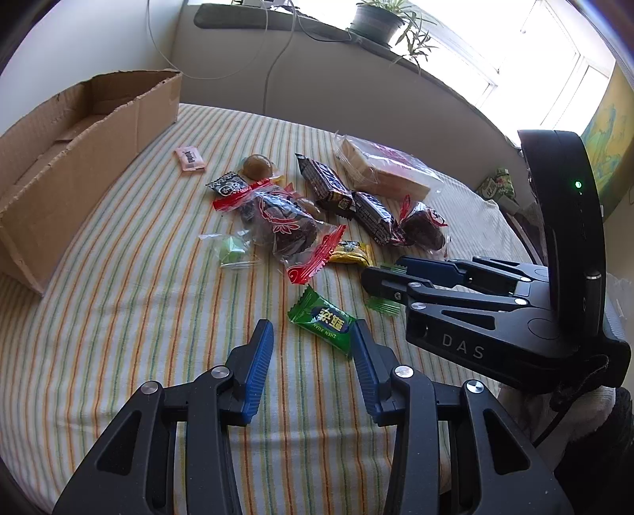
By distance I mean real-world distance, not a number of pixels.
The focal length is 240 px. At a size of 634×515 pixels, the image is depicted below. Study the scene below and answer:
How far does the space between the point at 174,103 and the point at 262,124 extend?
0.385 feet

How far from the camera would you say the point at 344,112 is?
1.919ft

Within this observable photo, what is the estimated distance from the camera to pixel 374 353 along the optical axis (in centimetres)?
9.0

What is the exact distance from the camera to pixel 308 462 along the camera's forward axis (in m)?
0.089

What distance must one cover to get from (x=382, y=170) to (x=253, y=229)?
5.69 inches

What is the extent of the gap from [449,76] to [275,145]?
1.591 m

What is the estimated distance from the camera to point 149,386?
60 millimetres

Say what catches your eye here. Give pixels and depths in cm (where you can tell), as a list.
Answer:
- striped tablecloth (139, 301): 10.6 cm
- window (527, 60)

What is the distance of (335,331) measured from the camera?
13.2 centimetres

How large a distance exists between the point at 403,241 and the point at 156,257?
0.623ft

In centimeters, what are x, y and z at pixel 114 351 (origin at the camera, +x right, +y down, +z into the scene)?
(-9.8, 4.4, 8.6)

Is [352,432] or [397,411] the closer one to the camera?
[397,411]

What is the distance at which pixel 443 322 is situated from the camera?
0.086 meters

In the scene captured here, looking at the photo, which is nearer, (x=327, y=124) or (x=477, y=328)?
(x=477, y=328)

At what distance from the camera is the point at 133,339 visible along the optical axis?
94mm

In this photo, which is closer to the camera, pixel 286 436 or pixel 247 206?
pixel 286 436

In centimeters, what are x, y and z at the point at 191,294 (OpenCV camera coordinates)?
(-6.6, 1.7, 12.1)

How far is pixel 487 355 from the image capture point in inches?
2.77
